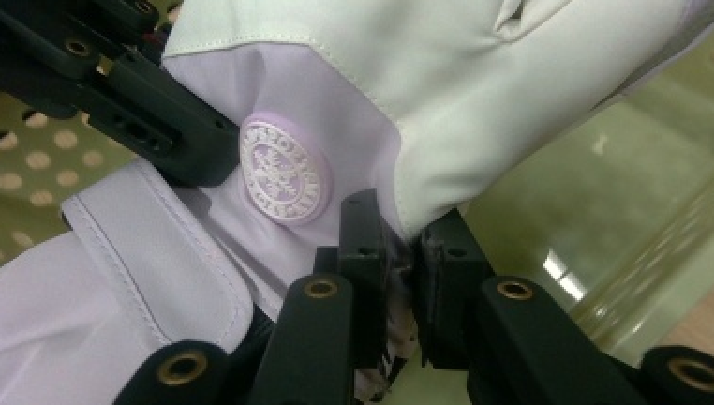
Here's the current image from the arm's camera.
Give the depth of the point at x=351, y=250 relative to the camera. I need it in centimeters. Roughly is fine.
About 8 centimeters
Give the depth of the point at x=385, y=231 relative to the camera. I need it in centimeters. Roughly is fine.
About 9 centimeters
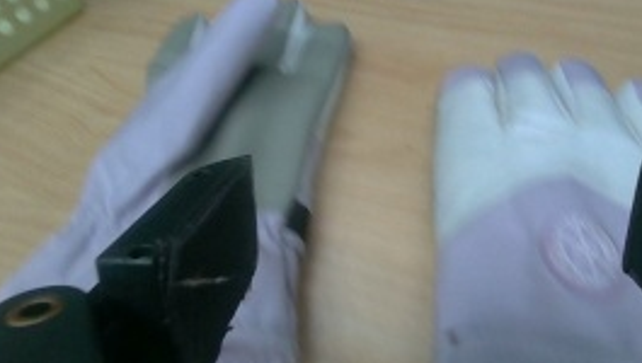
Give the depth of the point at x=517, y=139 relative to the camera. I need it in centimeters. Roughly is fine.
About 21 centimeters
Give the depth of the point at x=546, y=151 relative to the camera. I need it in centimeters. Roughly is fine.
About 20 centimeters
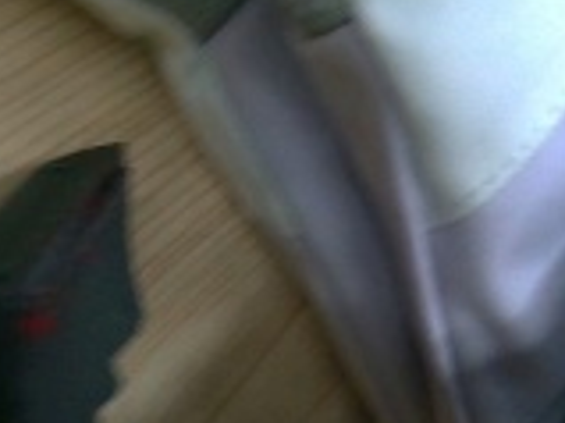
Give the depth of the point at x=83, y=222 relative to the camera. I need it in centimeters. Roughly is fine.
About 8 centimeters
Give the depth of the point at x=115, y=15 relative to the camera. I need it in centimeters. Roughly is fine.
About 11 centimeters
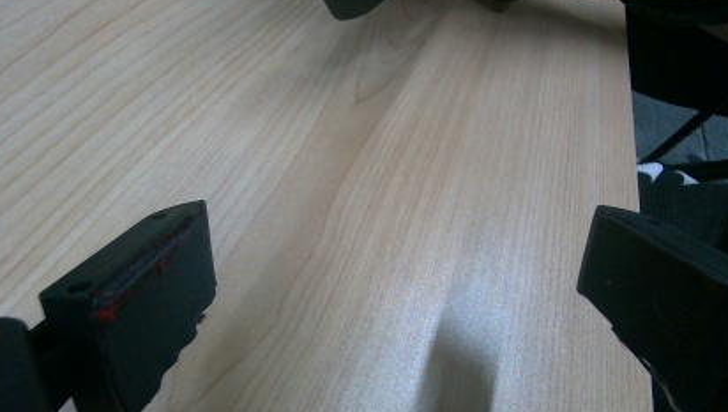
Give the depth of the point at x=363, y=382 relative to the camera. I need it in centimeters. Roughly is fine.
About 10 centimeters
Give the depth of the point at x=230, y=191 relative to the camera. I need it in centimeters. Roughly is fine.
About 13 centimeters
